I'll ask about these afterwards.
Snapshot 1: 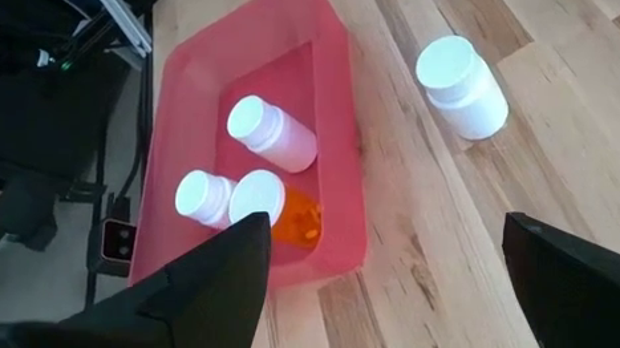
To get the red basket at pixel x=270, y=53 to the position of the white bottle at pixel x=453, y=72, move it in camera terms 14.2 cm to the right, 5.8 cm down and 20.1 cm back.
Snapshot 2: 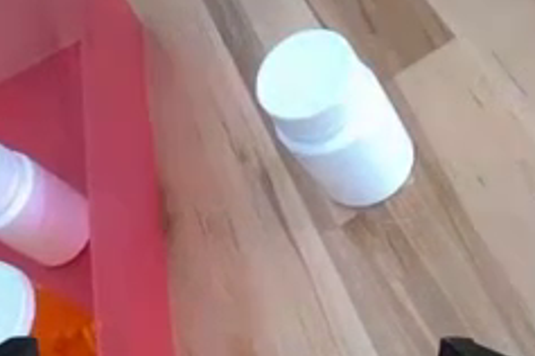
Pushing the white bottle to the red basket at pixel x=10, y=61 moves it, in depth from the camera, farther
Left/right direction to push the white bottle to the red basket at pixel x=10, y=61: left.
